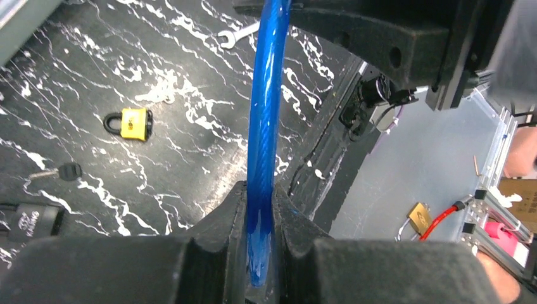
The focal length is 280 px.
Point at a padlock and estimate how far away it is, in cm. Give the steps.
Pixel: (135, 117)
Edge pixels: (126, 138), (129, 108)
Span in the image = √((129 − 126)² + (138 − 108)²) = 30 px
True span ≈ 4.7 cm
Depth = focal length × true span / span in the image = 280 × 4.7 / 30 = 43.9 cm
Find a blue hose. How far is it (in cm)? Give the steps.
Pixel: (263, 107)
Edge pixels: (248, 141), (276, 143)
Span in the image = √((276 − 248)² + (143 − 141)²) = 28 px
True span ≈ 1.2 cm
Depth = focal length × true span / span in the image = 280 × 1.2 / 28 = 12.0 cm
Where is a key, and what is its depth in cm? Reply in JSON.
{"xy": [68, 171], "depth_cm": 40.1}
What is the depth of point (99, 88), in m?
0.43
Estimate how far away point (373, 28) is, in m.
0.11
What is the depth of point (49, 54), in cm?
40.6
